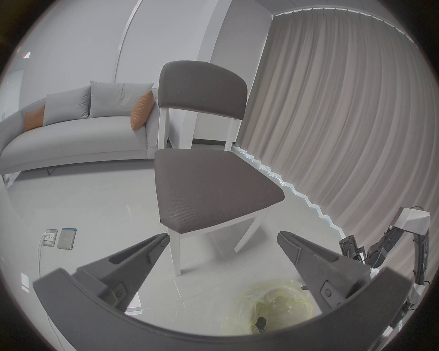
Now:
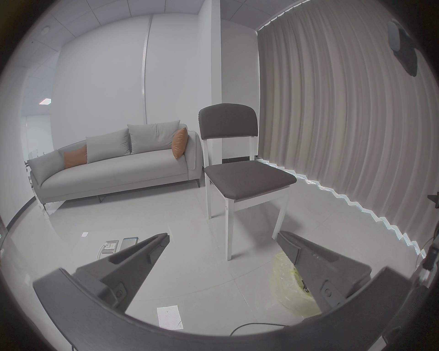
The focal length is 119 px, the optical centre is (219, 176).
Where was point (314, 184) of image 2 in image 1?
[288, 187]
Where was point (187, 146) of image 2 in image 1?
[151, 115]
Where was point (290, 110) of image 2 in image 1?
[283, 103]
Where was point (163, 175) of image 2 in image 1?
[116, 149]
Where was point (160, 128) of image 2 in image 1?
[127, 90]
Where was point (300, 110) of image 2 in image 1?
[294, 106]
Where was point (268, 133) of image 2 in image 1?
[252, 122]
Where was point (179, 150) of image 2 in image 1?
[138, 119]
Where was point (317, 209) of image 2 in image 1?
[289, 217]
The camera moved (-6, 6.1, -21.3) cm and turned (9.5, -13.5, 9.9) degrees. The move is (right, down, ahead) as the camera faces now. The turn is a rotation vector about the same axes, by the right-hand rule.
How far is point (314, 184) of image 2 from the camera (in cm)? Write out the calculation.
Same point in image 1: (288, 187)
Lens distortion: too large to triangulate
Depth by eye: about 136.8 cm
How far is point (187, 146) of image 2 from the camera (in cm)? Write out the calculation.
Same point in image 1: (151, 115)
Lens distortion: too large to triangulate
Depth by eye: about 115.6 cm
